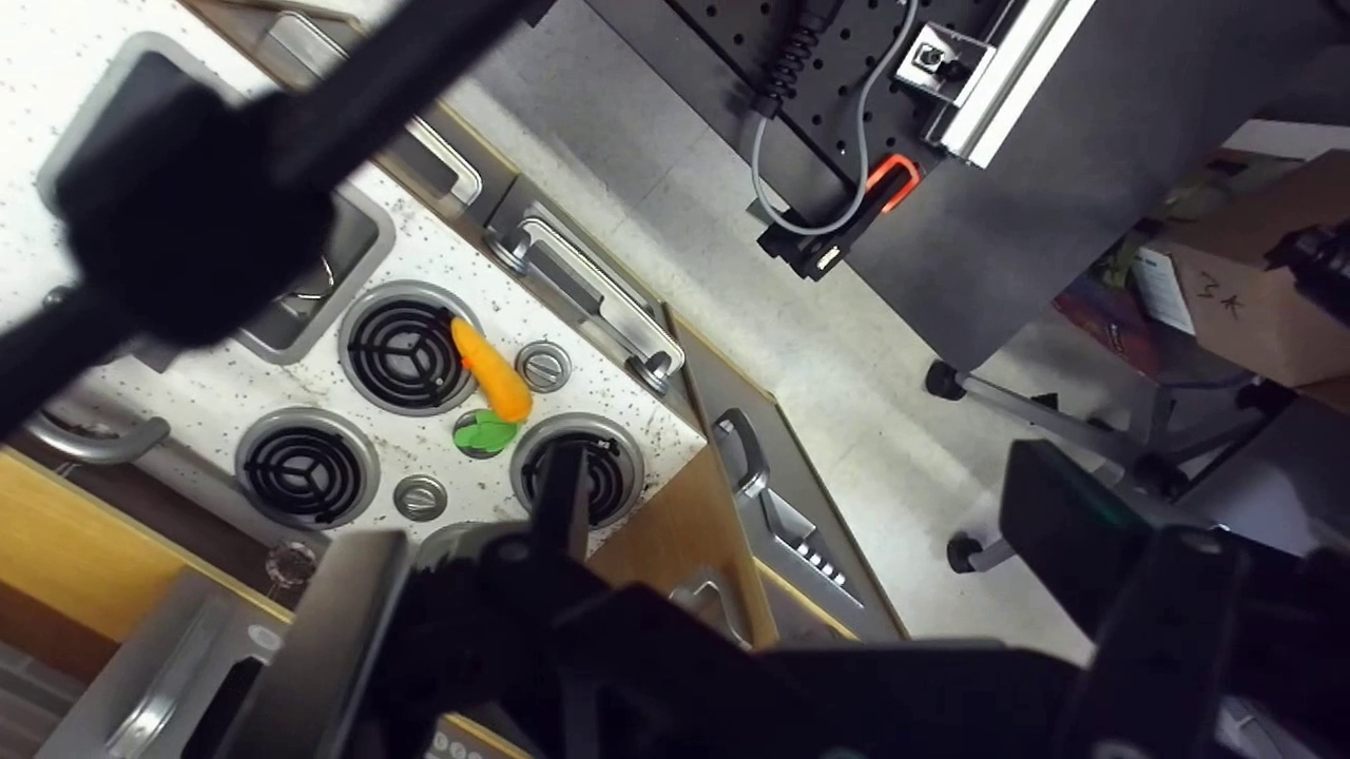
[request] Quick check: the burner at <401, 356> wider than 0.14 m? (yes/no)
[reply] No
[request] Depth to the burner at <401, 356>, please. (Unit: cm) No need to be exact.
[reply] 71 cm
